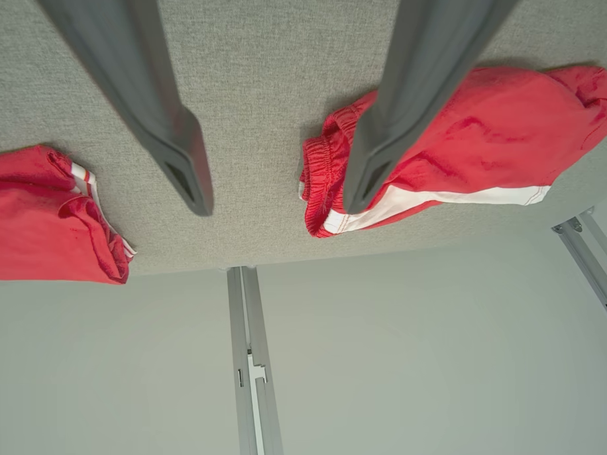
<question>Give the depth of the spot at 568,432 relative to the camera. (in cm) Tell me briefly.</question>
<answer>Its depth is about 74.3 cm.</answer>
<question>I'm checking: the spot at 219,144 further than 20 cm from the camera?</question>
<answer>Yes.</answer>
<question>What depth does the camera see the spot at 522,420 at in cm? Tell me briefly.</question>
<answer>73.9 cm from the camera.</answer>
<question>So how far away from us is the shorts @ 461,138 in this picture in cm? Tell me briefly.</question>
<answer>It's roughly 28.9 cm from the lens.</answer>
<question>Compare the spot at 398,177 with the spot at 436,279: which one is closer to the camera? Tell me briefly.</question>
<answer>I'd say the spot at 398,177.</answer>
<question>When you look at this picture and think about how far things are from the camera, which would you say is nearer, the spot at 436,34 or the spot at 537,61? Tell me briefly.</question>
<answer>It's the spot at 436,34.</answer>
